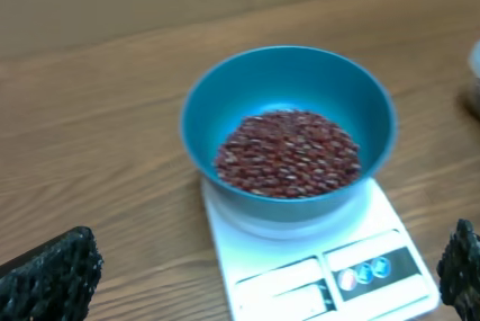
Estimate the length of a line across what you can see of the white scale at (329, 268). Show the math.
True size ≈ 16.3 cm
Edge pixels: (216, 250), (416, 250)
Apparent size = 416 − 216 = 200 px
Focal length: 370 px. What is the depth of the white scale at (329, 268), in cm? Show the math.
Distance = focal length × true size ÷ apparent size = 370 × 16.3 ÷ 200 = 30.2 cm
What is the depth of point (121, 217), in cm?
34.2
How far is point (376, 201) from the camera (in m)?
0.325
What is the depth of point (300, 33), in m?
0.555
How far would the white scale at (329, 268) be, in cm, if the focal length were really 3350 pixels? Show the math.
Distance = focal length × true size ÷ apparent size = 3350 × 16.3 ÷ 200 = 273.0 cm
